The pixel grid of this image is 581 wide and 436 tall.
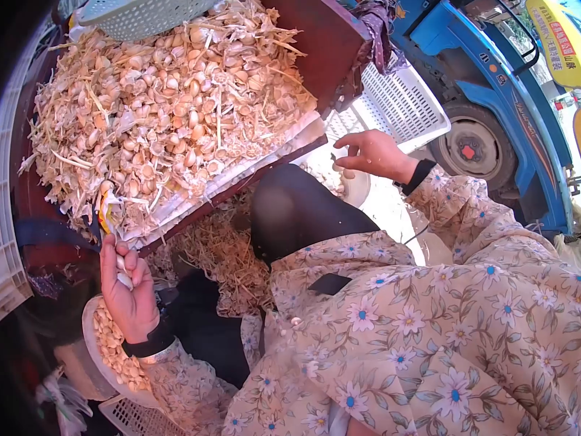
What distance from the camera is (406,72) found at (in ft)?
2.119

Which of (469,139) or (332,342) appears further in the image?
(469,139)

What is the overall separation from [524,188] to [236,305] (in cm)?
121.6

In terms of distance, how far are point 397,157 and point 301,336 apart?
280 millimetres

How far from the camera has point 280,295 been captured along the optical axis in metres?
0.380

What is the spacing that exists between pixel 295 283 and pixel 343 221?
0.429 ft

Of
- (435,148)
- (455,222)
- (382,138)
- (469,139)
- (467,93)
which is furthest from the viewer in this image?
(435,148)

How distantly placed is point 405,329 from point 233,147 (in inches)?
13.53

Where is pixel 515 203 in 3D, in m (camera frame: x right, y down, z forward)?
(1.528, -0.112, 0.942)

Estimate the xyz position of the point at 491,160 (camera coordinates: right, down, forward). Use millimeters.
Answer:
(868, -266, 654)

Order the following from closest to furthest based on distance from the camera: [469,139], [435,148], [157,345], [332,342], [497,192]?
1. [332,342]
2. [157,345]
3. [469,139]
4. [435,148]
5. [497,192]

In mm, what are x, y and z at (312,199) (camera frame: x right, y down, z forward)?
(34, -29, 349)

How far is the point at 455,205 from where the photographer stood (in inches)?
9.48

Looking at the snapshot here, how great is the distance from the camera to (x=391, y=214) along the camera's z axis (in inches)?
32.90

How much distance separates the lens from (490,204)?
21.4cm

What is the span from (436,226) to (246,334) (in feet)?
1.153

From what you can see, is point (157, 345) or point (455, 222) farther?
point (455, 222)

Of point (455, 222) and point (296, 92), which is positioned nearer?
point (455, 222)

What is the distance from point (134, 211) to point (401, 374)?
41.3 centimetres

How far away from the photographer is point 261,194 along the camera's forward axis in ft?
1.284

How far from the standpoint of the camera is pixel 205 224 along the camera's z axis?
721mm

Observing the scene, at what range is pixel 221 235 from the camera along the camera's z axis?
2.382 feet

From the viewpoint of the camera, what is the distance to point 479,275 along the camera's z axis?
0.344 feet
